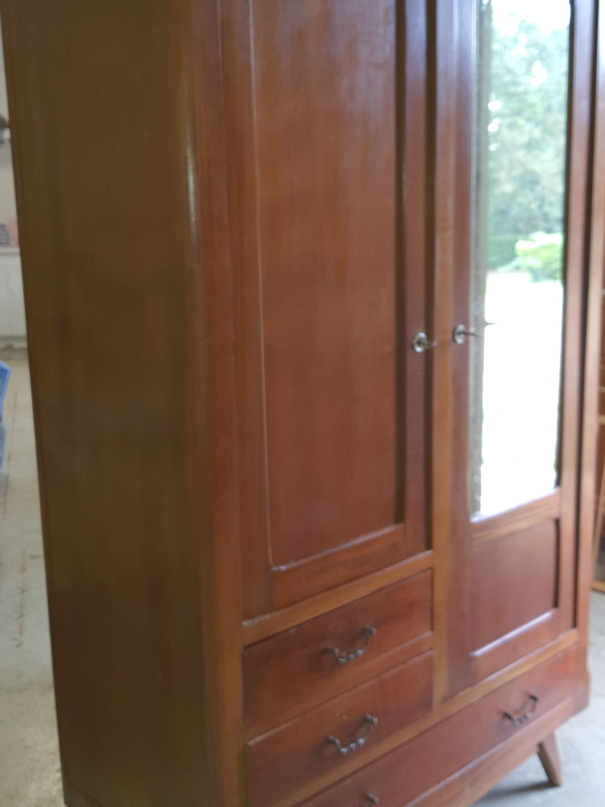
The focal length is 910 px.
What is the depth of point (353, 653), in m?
1.607
